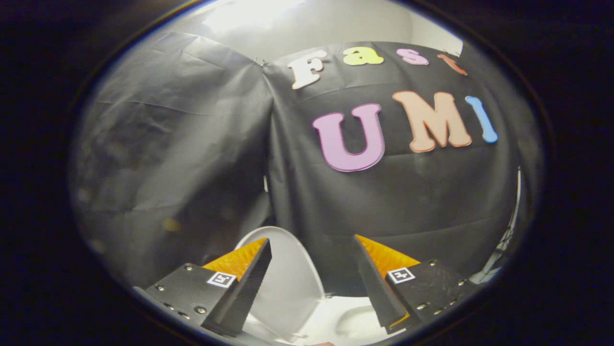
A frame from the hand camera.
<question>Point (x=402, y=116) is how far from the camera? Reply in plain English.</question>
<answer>Point (x=402, y=116) appears at a camera distance of 21.9 inches.</answer>
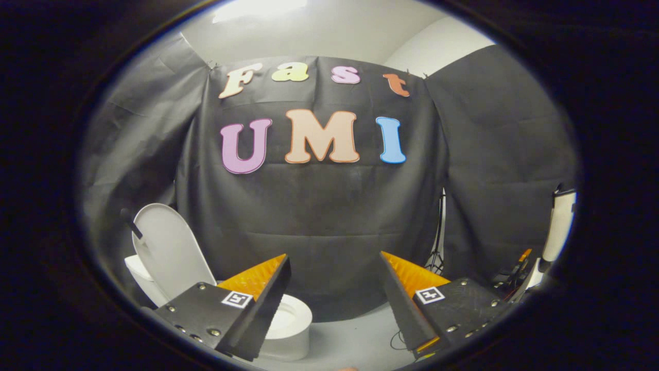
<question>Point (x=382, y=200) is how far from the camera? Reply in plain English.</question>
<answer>Point (x=382, y=200) appears at a camera distance of 32.3 inches.</answer>
